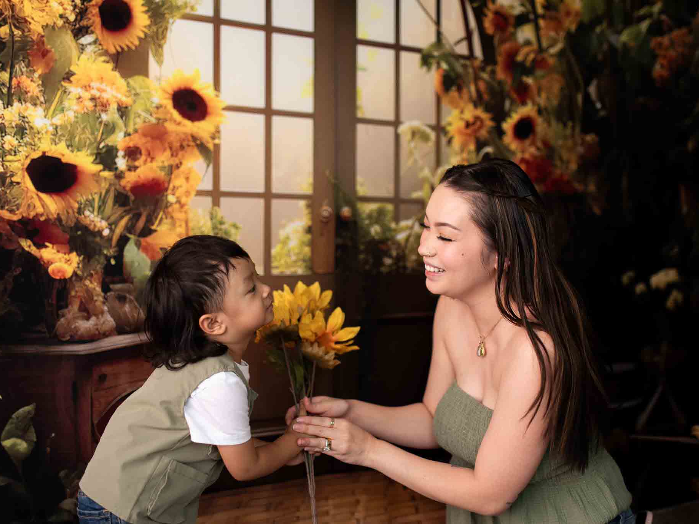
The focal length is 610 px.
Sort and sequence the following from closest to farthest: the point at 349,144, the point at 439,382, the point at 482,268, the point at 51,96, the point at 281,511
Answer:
the point at 482,268 < the point at 439,382 < the point at 51,96 < the point at 281,511 < the point at 349,144

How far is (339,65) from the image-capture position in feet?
8.52

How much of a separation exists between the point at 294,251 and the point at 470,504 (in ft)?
4.98

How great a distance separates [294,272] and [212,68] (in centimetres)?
85

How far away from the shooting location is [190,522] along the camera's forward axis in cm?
135

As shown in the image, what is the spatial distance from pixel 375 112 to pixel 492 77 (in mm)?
687

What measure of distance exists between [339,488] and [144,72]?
1.75 meters

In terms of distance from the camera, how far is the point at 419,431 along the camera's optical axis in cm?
149

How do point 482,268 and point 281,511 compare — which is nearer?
point 482,268

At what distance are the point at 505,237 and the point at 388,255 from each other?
157 cm

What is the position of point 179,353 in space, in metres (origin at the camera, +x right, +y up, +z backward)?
(-0.36, -0.20, -1.30)

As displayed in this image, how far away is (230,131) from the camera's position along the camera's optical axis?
90.9 inches

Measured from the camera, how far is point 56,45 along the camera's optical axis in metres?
1.85

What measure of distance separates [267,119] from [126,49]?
598 mm

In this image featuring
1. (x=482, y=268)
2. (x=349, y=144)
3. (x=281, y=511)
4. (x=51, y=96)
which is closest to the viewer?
(x=482, y=268)

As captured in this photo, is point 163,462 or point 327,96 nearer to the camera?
point 163,462

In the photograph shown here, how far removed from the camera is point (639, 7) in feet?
10.6

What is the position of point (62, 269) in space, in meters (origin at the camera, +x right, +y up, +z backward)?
(-0.90, -0.02, -1.89)

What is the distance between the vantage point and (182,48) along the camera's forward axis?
7.03 ft

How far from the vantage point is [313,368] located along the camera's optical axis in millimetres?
1375

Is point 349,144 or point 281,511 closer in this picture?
point 281,511

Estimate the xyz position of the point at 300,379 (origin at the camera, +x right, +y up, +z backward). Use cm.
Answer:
(-11, -26, -137)

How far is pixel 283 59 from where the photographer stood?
8.00ft
